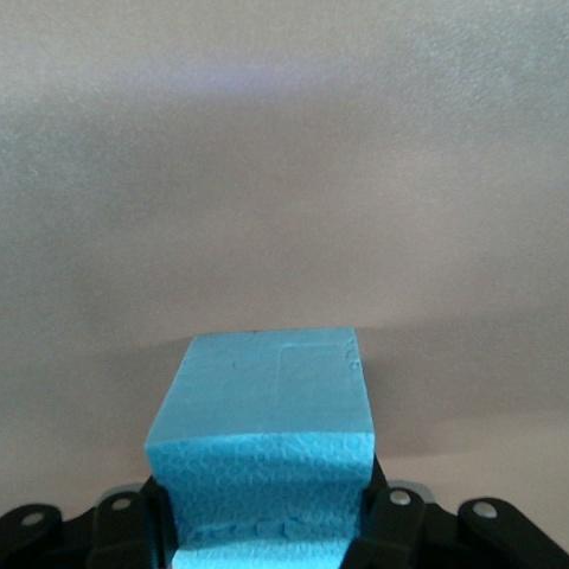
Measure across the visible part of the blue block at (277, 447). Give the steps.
Physical size ~ 5.6 cm
Opposite edges: (146, 449), (373, 447)
Apparent size = sqrt((373 - 146)**2 + (449 - 447)**2) = 227 px
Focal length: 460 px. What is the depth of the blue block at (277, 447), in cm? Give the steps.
Depth = focal length * physical size / apparent size = 460 * 5.6 / 227 = 11.3 cm
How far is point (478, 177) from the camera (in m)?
0.15
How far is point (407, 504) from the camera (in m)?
0.11
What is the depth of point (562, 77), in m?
0.14
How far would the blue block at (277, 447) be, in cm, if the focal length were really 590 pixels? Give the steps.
Depth = focal length * physical size / apparent size = 590 * 5.6 / 227 = 14.6 cm
